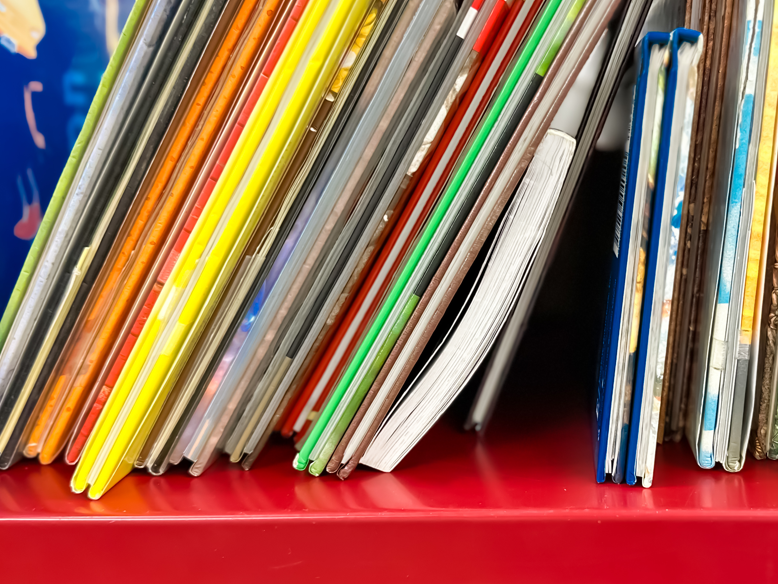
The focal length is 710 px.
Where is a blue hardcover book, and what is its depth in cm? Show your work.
Location: (664, 246)
Edge pixels: (631, 483), (686, 31)
Size in the image = sqrt((686 - 631)^2 + (483 - 31)^2) = 455 px
Physical size: about 17.2 cm
Depth = focal length * physical size / size in the image = 710 * 17.2 / 455 = 26.8 cm
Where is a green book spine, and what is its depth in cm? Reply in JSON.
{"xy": [466, 160], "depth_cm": 28.3}
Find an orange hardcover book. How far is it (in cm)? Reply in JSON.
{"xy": [221, 104], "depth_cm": 29.6}
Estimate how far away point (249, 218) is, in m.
0.286
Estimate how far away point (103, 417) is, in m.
0.303
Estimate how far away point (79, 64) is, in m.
0.415
